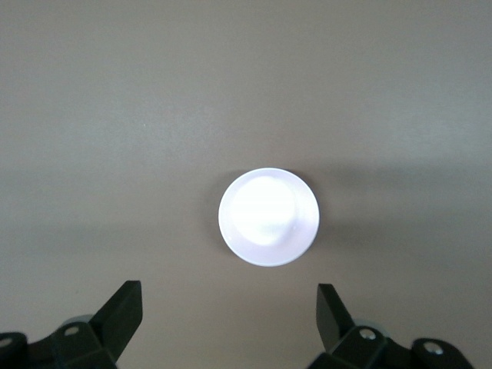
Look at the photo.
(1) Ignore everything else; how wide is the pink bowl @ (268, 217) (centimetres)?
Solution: 12.5 centimetres
